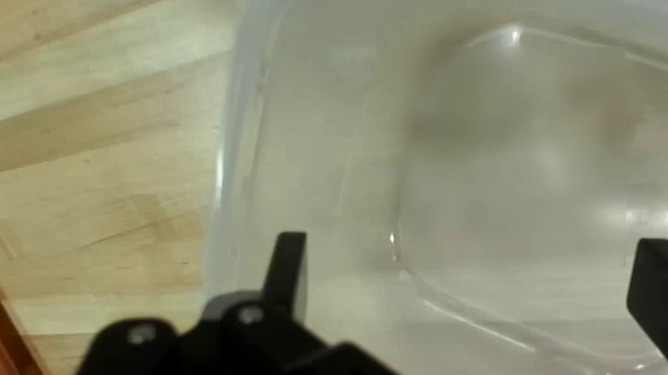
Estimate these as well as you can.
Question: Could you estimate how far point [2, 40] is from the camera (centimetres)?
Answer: Around 28.8 centimetres.

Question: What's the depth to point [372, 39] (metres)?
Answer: Somewhere near 0.213 metres.

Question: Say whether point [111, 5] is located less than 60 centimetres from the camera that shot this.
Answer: Yes

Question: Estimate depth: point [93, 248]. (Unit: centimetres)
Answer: It's roughly 32.5 centimetres from the lens.

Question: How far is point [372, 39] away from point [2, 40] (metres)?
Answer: About 0.186 metres.

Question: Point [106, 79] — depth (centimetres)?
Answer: That's 27.2 centimetres.

